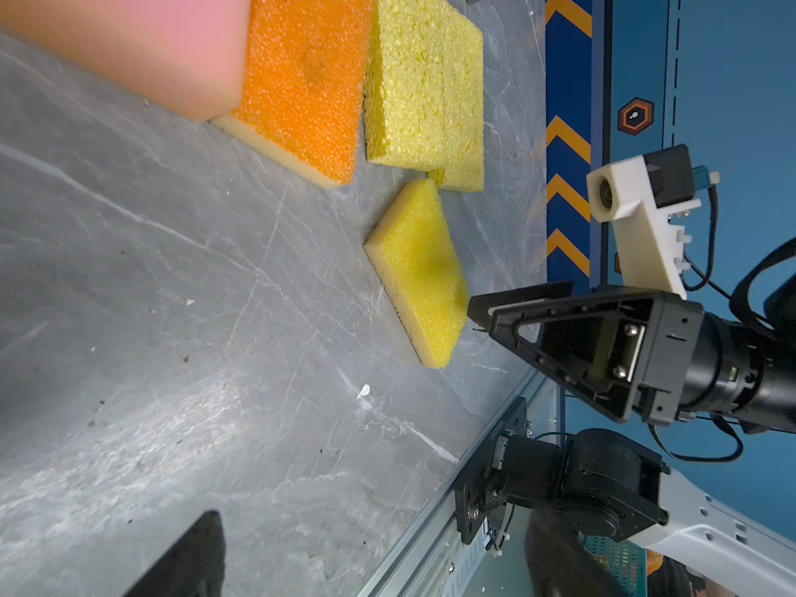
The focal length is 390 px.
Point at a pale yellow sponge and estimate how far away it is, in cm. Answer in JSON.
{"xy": [411, 253], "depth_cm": 26.2}
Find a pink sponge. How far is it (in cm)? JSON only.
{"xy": [154, 29], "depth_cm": 11.5}
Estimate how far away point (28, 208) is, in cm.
11.7
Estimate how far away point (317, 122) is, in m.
0.181
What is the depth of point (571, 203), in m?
0.628
